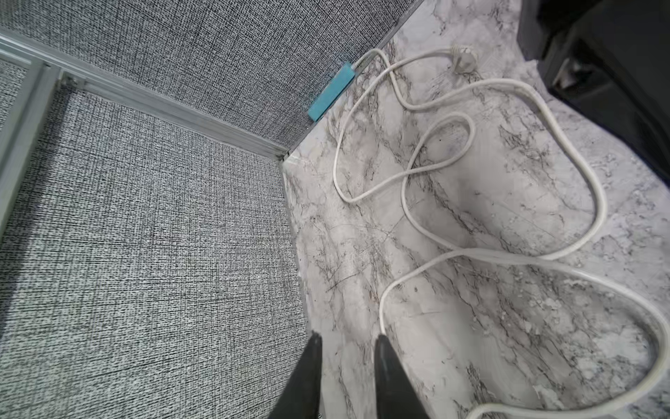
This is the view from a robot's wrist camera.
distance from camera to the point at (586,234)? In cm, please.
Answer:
25.5 cm
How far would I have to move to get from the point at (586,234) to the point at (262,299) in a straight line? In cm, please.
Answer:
54.6 cm
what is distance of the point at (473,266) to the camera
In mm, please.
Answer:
326 mm
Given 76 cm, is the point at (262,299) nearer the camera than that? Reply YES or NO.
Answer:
YES
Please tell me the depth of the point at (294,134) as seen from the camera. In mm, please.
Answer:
726 mm
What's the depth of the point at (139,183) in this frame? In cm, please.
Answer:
45.9 cm
